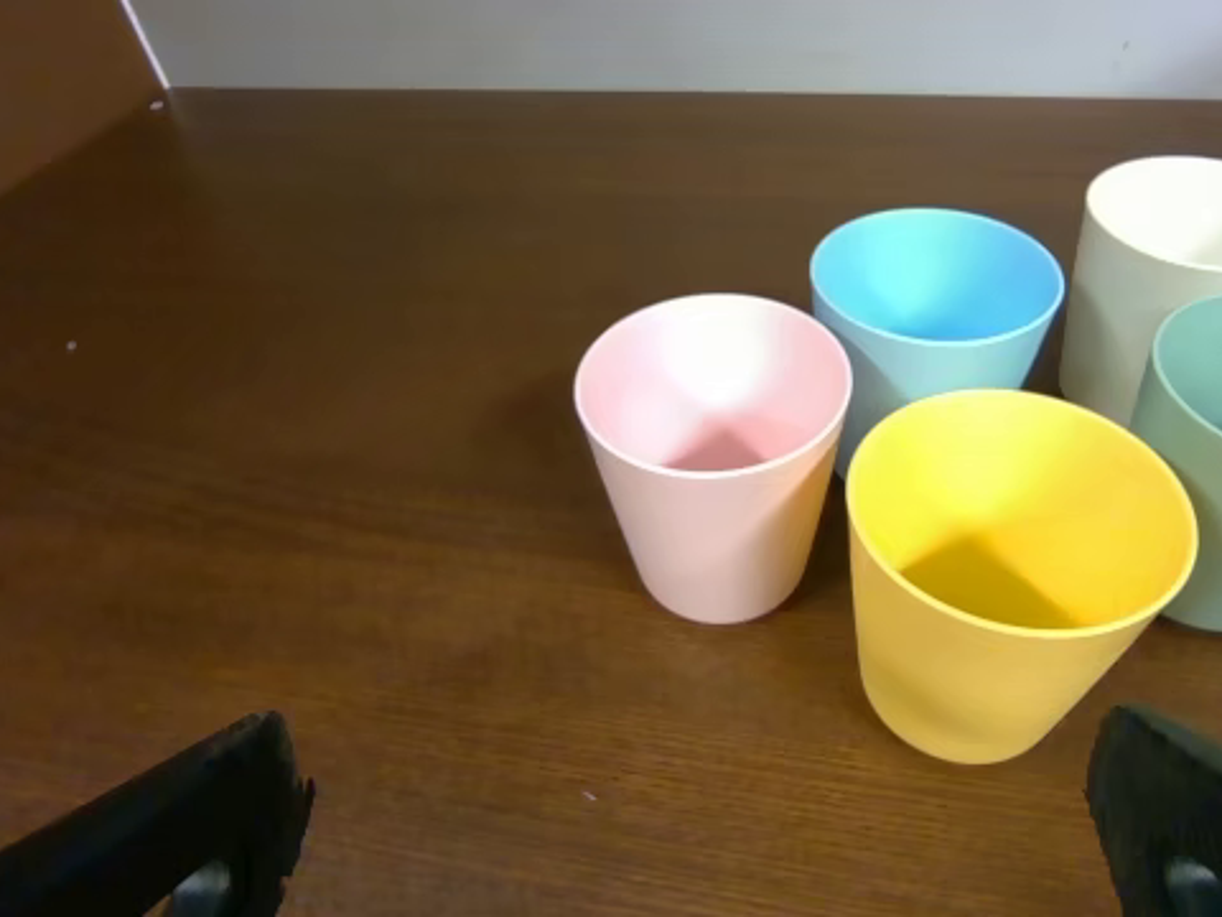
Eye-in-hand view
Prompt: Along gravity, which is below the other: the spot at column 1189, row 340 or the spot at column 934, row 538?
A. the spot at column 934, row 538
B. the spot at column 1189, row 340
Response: A. the spot at column 934, row 538

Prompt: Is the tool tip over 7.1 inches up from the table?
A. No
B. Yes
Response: A. No

